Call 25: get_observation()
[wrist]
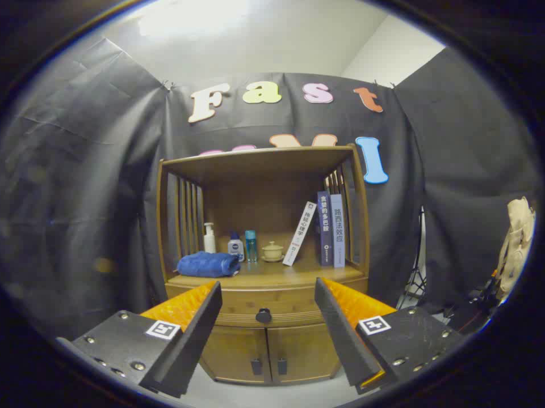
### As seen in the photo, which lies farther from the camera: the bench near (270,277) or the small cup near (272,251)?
small cup

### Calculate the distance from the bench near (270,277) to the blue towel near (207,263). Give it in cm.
17.8

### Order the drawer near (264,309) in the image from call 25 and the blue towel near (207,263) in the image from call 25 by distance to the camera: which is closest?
drawer

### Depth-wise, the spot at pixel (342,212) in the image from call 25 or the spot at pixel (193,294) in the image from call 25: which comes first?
spot at pixel (193,294) in the image from call 25

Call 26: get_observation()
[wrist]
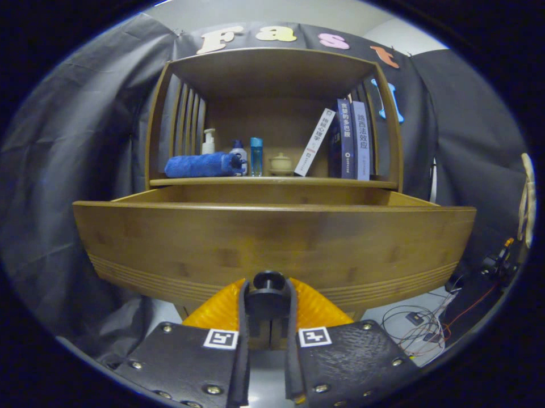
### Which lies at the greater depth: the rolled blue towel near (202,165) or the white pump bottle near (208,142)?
white pump bottle

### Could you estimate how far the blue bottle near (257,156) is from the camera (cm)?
58.4

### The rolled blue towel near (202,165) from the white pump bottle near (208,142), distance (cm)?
24.6

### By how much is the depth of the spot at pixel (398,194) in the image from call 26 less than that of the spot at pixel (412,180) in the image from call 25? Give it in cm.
55.5

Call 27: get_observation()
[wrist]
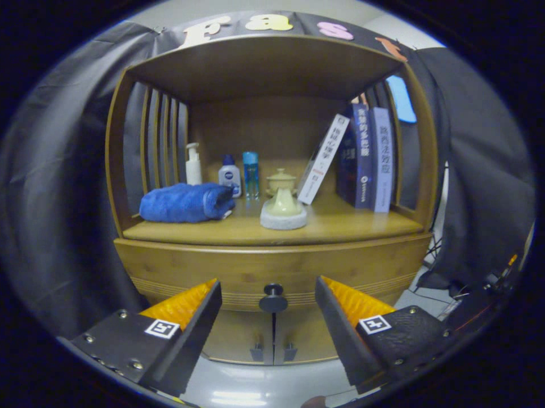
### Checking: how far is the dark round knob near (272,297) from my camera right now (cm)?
20.0

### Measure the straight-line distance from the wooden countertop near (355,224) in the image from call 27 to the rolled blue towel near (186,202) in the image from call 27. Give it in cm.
28.6

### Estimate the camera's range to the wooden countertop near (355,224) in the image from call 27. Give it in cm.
28.8

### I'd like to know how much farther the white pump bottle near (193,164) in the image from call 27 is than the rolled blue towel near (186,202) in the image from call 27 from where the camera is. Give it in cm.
18.2

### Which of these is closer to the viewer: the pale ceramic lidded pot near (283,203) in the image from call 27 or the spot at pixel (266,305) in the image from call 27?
spot at pixel (266,305) in the image from call 27

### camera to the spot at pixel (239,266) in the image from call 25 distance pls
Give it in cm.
57.9

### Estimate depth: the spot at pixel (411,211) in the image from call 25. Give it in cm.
83.4

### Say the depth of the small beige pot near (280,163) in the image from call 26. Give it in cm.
56.8

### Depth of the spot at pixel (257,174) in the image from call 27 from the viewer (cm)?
49.8

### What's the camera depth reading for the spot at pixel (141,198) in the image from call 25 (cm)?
77.8

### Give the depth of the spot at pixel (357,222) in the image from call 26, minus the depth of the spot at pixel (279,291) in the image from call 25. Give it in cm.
-22.9

